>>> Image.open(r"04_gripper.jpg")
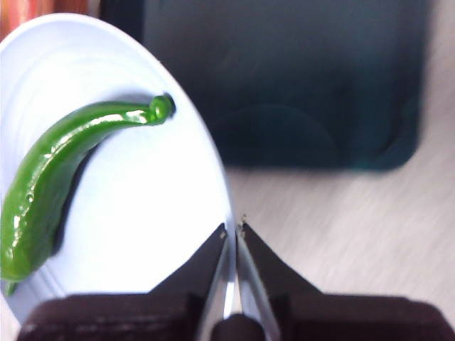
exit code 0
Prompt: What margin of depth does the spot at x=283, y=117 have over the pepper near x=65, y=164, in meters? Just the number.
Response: 0.051

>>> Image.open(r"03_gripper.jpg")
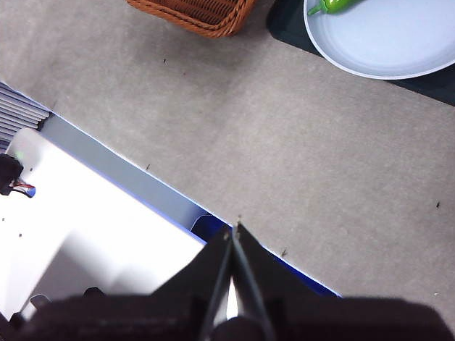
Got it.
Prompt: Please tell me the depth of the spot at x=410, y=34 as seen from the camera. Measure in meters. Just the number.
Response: 0.353

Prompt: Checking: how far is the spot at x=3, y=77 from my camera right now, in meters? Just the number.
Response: 0.621

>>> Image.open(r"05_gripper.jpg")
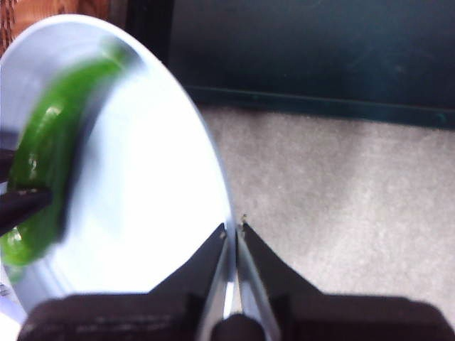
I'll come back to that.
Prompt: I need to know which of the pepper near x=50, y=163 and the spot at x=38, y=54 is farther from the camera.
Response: pepper near x=50, y=163

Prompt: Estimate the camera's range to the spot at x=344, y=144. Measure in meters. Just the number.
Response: 0.201

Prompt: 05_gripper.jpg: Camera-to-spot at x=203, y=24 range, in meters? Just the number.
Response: 0.243

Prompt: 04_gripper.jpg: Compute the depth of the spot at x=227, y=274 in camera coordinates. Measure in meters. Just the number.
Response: 0.117

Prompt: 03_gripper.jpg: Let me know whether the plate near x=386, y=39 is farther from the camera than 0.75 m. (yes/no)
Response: No

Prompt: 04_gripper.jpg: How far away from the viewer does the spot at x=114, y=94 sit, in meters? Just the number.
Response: 0.162

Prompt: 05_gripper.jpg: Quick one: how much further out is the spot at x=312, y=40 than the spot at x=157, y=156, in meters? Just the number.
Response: 0.045

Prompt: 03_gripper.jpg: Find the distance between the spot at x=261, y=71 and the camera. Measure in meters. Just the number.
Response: 0.422

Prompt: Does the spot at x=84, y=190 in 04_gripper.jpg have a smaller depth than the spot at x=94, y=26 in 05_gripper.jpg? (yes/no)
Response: No

